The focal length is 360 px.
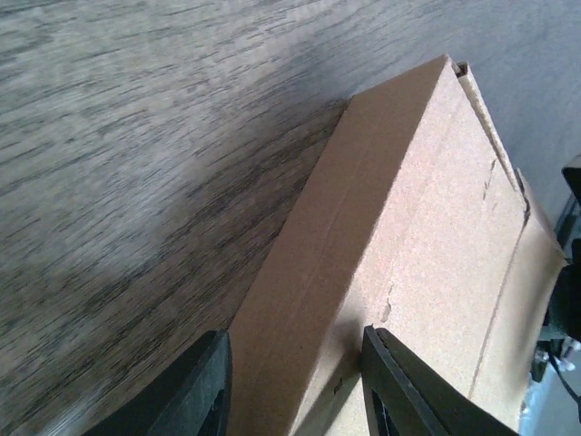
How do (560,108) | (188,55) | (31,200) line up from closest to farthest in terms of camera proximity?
(31,200), (188,55), (560,108)

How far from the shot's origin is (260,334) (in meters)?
0.109

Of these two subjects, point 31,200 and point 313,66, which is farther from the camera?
point 313,66

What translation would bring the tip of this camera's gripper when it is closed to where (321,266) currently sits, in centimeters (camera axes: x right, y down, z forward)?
(0.8, -2.1, 1.1)

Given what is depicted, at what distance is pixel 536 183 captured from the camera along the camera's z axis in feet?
1.113

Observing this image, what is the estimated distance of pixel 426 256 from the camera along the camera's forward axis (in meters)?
0.117

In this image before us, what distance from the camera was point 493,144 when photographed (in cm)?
14.7

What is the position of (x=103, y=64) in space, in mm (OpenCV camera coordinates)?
(-52, -42, 95)

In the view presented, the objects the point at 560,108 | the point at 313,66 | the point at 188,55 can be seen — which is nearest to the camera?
the point at 188,55

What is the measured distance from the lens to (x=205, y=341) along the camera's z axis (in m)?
0.083

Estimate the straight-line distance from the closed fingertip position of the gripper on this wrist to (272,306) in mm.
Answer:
20

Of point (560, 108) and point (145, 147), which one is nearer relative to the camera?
point (145, 147)

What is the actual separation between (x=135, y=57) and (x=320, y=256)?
79 millimetres

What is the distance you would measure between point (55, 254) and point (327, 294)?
0.071 meters

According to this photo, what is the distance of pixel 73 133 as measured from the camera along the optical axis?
0.091m

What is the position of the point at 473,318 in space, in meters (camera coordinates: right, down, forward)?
(0.073, 0.040, 0.144)

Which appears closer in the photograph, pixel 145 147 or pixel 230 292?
pixel 145 147

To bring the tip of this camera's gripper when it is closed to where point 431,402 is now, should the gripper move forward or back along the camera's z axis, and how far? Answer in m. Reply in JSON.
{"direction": "back", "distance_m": 0.039}

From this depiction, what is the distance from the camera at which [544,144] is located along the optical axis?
1.153 feet

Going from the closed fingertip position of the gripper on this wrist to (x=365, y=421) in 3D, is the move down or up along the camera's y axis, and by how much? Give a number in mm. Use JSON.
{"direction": "down", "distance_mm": 21}

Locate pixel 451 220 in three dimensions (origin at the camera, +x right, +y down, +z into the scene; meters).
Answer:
(0.056, 0.000, 0.127)

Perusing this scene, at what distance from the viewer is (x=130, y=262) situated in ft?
0.334

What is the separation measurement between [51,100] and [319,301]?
8.6 centimetres

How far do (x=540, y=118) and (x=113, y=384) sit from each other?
1.320ft

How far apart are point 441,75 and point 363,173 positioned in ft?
0.132

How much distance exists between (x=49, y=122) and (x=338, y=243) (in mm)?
83

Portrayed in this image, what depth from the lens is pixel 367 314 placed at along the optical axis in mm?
98
